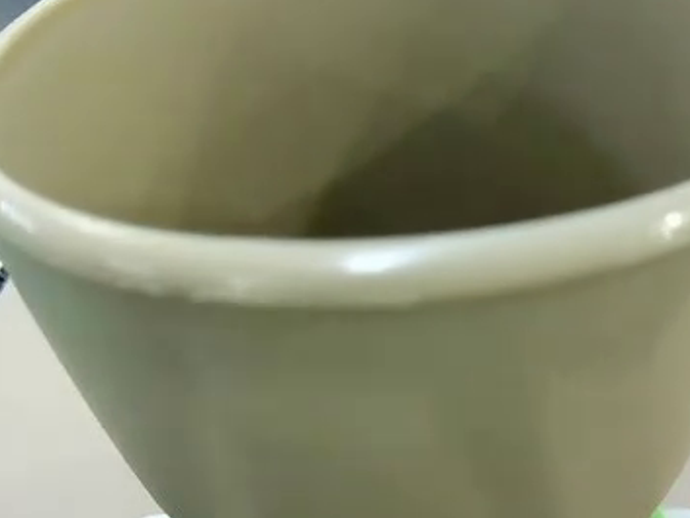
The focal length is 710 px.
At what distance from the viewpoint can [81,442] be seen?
0.857 feet

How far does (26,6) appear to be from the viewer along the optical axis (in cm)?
380.9

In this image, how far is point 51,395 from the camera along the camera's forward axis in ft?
0.93

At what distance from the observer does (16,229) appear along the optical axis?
0.06 meters

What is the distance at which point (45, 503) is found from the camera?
242 mm

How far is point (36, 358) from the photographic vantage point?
0.986 ft

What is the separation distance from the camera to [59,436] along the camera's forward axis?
0.868 ft

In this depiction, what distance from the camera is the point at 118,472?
0.25 m
